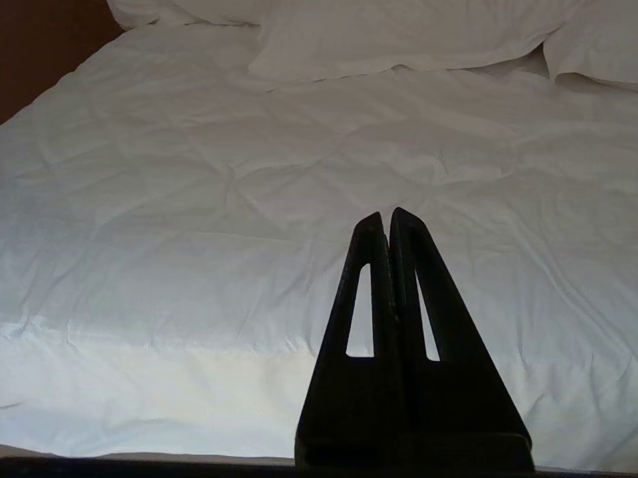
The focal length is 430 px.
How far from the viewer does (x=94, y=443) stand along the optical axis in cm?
67.1

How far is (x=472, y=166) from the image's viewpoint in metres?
0.66

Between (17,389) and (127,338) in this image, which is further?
(17,389)

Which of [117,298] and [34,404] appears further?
[34,404]

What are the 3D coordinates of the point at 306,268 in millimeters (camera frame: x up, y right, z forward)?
(-36, -13, 534)

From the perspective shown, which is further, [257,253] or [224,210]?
[224,210]

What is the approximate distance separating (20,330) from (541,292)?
625 millimetres

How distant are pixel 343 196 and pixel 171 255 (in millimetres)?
246

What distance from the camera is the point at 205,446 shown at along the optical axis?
612 mm

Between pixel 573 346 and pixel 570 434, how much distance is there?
4.37 inches

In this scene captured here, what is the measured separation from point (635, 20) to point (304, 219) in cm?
71.6

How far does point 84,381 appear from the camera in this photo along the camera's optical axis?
577 millimetres

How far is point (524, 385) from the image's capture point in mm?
459

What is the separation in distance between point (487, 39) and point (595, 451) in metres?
0.77

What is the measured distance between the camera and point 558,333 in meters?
0.46

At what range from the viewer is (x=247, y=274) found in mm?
538

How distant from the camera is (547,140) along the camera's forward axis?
701 mm

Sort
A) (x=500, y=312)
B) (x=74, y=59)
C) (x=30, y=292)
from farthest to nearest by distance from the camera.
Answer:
(x=74, y=59)
(x=30, y=292)
(x=500, y=312)

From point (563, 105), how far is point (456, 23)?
279 millimetres

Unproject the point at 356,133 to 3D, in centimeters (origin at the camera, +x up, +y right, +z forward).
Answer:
(18.5, 6.8, 75.8)

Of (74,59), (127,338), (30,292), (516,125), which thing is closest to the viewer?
(127,338)

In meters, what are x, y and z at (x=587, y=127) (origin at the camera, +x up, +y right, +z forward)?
(0.194, 0.466, 0.718)

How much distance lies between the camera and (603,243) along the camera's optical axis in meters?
0.52
